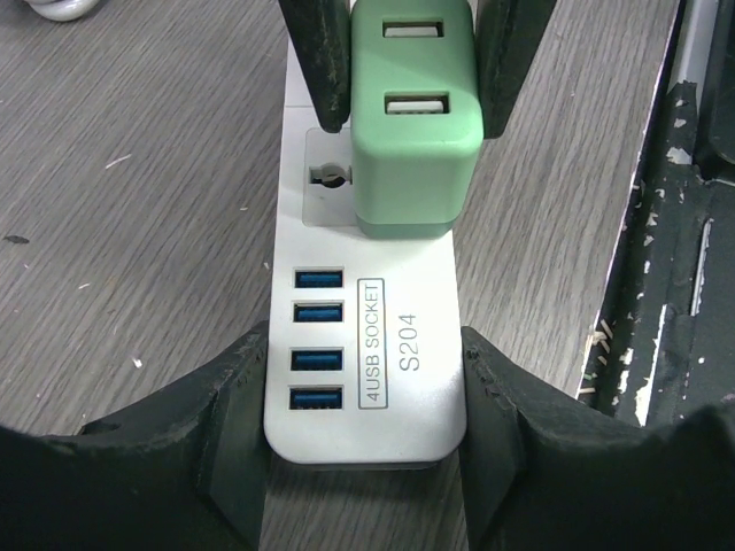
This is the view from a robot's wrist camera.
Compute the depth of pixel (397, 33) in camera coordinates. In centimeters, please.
10.0

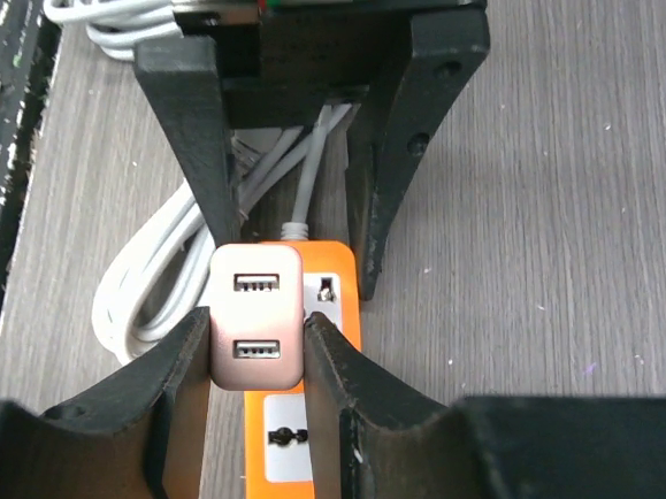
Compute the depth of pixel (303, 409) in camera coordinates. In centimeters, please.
20.1

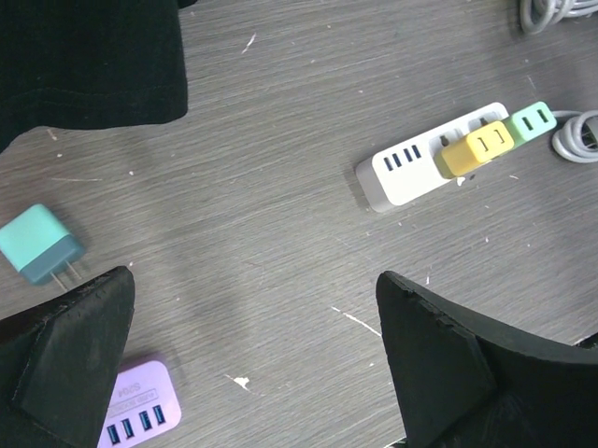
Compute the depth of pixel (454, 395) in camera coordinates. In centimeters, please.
9.1

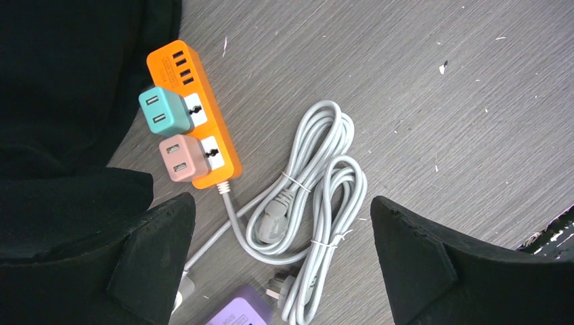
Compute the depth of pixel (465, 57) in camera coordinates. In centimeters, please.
30.5

